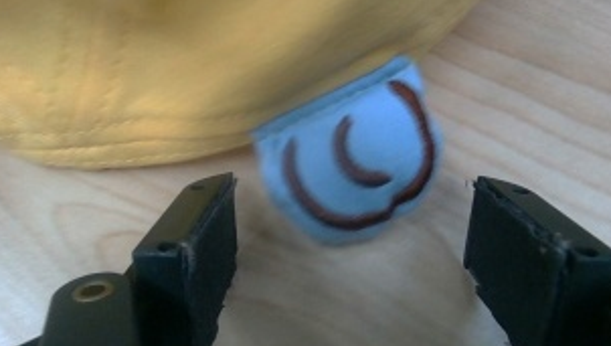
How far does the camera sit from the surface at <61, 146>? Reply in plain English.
Looks like 107 mm.

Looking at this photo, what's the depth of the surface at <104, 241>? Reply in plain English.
That's 109 mm.

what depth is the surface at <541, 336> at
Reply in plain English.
Somewhere near 68 mm.

